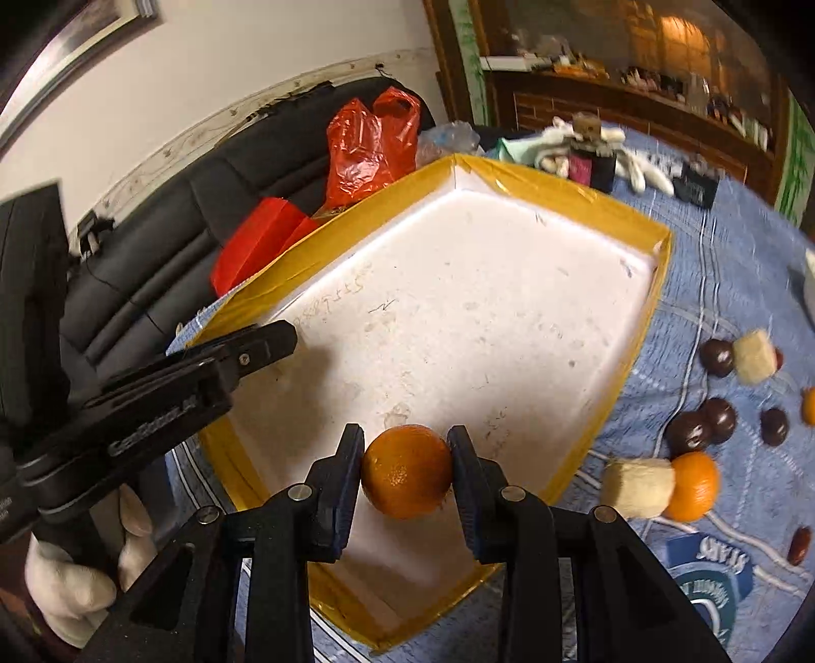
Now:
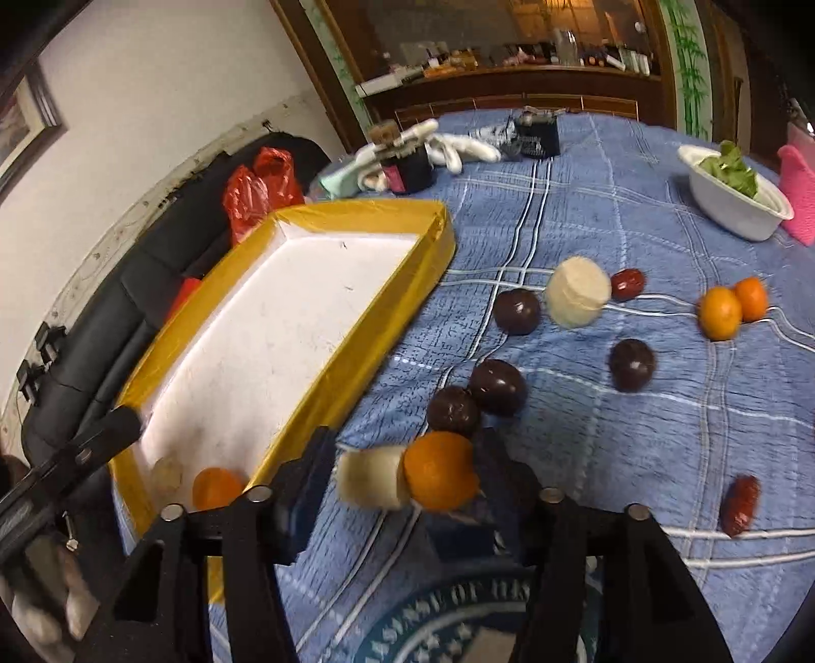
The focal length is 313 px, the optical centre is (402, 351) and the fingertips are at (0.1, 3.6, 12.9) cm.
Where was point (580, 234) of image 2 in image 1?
[744, 300]
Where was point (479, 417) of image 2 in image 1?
[704, 444]
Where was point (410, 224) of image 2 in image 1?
[628, 233]
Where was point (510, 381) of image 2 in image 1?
[730, 420]
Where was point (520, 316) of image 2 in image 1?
[724, 363]
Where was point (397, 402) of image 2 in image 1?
[645, 414]
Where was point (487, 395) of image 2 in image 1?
[718, 427]
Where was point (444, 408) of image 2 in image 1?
[695, 430]
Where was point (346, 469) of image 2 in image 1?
[626, 476]
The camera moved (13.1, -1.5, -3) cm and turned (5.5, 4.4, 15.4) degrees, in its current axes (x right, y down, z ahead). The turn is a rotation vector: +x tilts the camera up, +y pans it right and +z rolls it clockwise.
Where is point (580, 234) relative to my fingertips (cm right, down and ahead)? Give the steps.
Same point in image 1: (744, 300)
Lens distortion: too large to triangulate
Estimated depth ~ 20.5 cm
Right of the camera ~ 14.1 cm
Down from the camera ~ -9.3 cm
From the fingertips = (right, down, depth) - fingertips = (14.1, -9.3, 20.5) - (0.1, 3.6, 12.9) = (14.0, -12.9, 7.6) cm
Between the fingers? no
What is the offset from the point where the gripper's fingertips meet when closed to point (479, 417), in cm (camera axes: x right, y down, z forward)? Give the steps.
Same point in image 1: (704, 444)
Lens distortion: too large to triangulate
Estimated depth ~ 14.3 cm
Right of the camera ~ 3.7 cm
Down from the camera ~ 3.1 cm
From the fingertips = (right, down, depth) - fingertips = (3.7, 3.1, 14.3) - (0.1, 3.6, 12.9) = (3.6, -0.5, 1.4) cm
Between the fingers? maybe
